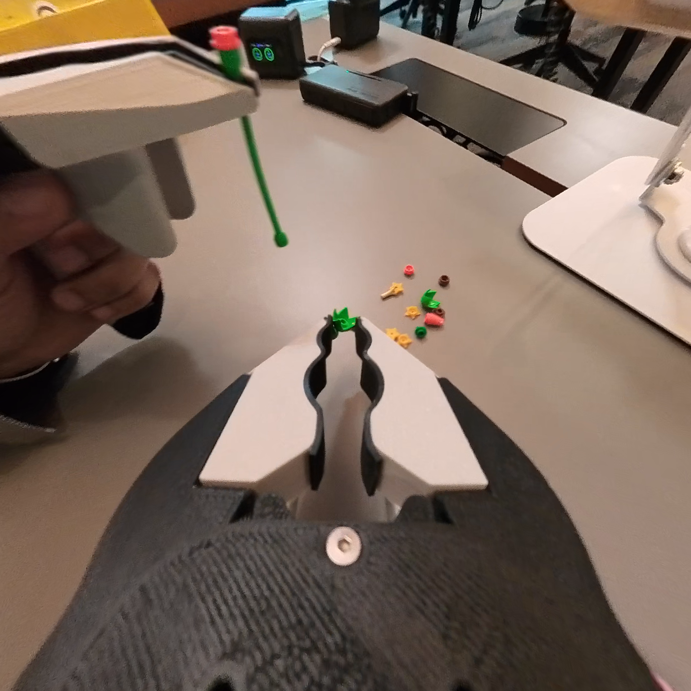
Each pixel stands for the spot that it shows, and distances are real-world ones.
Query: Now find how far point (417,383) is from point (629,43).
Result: 202.9 cm
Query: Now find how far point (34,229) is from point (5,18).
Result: 37.4 cm
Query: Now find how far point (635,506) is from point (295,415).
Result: 17.3 cm
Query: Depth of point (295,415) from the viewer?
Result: 8.0 cm
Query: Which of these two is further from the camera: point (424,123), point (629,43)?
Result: Point (629,43)
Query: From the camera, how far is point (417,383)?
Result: 9.1 cm
